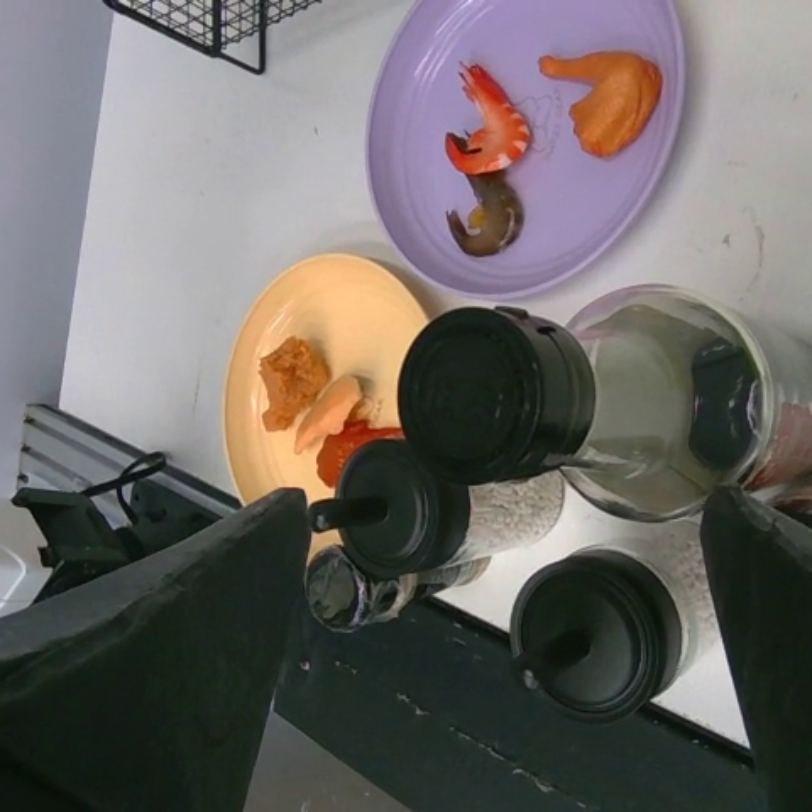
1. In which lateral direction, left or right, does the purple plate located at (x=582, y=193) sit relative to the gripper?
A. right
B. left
A.
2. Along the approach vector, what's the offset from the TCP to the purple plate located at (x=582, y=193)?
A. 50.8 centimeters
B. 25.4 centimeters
B.
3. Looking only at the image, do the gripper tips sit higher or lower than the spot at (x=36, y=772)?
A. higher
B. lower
A.
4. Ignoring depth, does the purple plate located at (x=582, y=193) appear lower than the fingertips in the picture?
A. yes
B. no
B.
